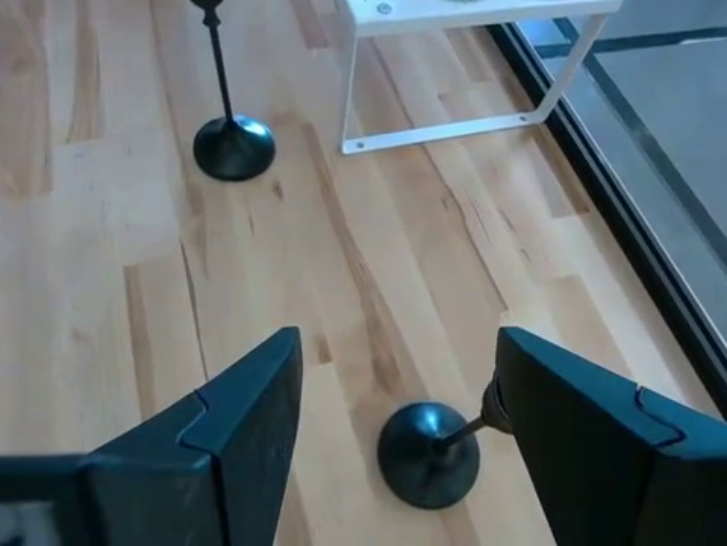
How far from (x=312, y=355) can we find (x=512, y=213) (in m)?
0.22

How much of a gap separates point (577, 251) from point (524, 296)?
0.235 feet

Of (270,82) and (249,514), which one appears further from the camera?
(270,82)

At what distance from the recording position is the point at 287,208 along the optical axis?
40.7 centimetres

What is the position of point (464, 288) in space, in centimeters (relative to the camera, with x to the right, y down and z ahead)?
(8.0, 1.3, 39.4)

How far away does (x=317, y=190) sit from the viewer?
16.51 inches

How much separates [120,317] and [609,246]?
40.1cm

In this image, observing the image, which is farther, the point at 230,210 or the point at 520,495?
the point at 230,210

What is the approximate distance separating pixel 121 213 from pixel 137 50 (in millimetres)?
186

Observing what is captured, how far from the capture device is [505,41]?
52.6 centimetres

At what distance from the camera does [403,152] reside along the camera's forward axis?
45.0cm

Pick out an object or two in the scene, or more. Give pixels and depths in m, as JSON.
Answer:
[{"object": "black round-based holder", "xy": [430, 452], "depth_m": 0.314}]

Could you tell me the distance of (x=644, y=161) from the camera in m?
1.68

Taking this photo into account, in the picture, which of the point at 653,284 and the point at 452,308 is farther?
the point at 653,284

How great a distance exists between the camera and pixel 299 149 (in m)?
0.44

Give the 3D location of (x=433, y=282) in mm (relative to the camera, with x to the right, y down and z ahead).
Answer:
(56, 8, 392)

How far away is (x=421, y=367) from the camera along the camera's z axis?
1.179 ft

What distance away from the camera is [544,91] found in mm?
486
